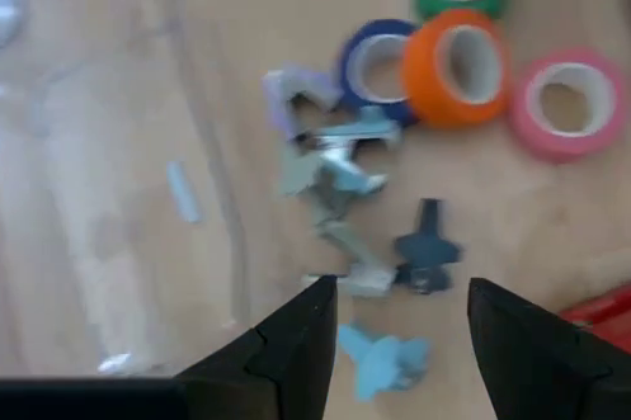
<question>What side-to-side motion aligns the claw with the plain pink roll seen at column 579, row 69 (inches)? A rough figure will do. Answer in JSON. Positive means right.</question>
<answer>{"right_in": 4}</answer>
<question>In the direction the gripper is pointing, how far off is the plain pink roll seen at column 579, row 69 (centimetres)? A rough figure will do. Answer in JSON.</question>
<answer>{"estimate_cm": 15}</answer>
